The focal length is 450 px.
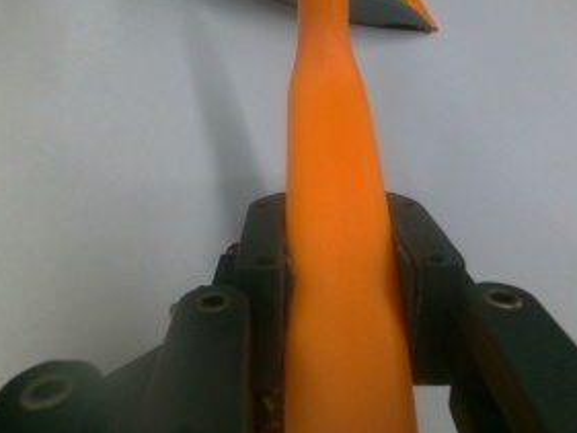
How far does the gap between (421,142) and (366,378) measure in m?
0.159

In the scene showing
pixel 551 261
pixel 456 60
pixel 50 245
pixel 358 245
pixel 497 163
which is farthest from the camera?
pixel 456 60

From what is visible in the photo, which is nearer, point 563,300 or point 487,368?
point 487,368

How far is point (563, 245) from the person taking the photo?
183mm

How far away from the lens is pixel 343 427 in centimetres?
6.8

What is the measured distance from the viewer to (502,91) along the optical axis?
0.243 metres

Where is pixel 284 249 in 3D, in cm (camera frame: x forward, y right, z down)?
(8.6, -0.1, 0.6)

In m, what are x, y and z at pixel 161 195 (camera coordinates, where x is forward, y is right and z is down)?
(0.172, -0.049, -0.008)

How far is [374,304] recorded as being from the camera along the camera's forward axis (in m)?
0.079

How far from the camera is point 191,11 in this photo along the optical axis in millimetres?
251

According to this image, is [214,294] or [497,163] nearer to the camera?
[214,294]

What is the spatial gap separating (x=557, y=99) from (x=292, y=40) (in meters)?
0.153

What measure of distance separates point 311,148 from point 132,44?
17.4 centimetres

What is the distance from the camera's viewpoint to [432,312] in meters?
0.077

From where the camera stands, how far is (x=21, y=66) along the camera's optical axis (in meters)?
0.207

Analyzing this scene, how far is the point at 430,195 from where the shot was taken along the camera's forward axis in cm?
19.0

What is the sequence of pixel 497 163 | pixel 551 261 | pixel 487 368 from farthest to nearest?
pixel 497 163 → pixel 551 261 → pixel 487 368

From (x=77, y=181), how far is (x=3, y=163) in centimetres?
3.1

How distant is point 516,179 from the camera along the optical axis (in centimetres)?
20.2

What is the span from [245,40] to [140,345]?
173mm

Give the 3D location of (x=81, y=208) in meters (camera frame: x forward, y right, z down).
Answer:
(0.164, -0.076, -0.003)

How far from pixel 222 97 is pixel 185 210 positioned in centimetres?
6.8
